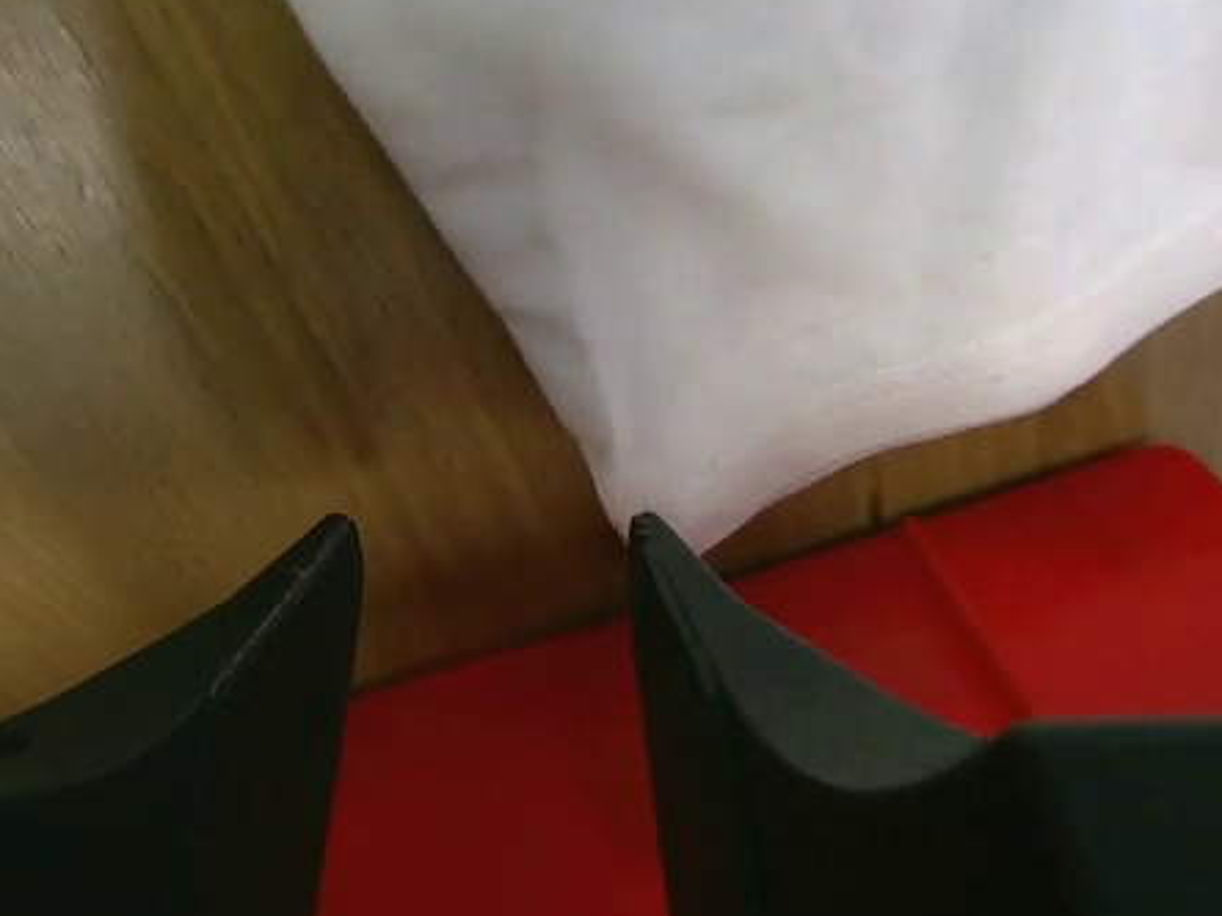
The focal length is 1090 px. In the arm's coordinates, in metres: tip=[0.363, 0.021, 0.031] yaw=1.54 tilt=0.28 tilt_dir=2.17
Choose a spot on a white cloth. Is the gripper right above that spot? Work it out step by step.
White cloth: at (834, 73)
Where the gripper would land: (460, 439)
Offset right in the picture ≈ 0.050 m
Offset up in the picture ≈ 0.053 m
Picture right, in the arm's axes = (cos(yaw), sin(yaw)) = (cos(1.54), sin(1.54)) = (0.031, 1.000)
Picture up, in the arm's axes = (-sin(yaw), cos(yaw)) = (-1.000, 0.031)
Move = offset right × picture right + offset up × picture up = 0.050 × (0.031, 1.000) + 0.053 × (-1.000, 0.031) = (-0.051, 0.052) m
Target = tip + move = (0.363, 0.021) + (-0.051, 0.052) = (0.312, 0.073) m
Distance to move = √((-0.051)² + 0.052²) = 0.073 m
Lined up (within 0.02 m)? 0.073 ≥ 0.02, so no
